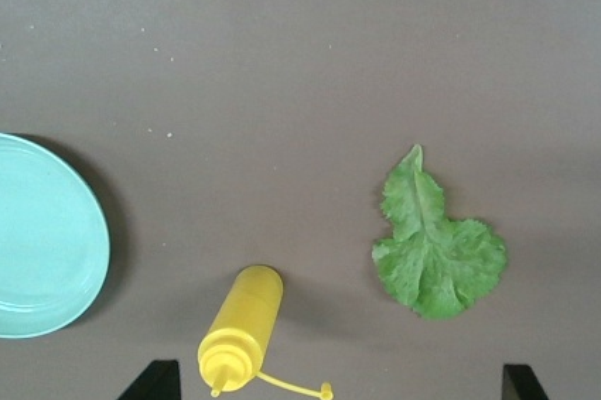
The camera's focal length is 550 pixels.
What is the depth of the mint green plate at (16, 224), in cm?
53.1
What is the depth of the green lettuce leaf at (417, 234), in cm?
55.0
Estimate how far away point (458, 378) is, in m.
0.568
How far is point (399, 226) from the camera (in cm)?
52.0
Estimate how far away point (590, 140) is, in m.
0.516
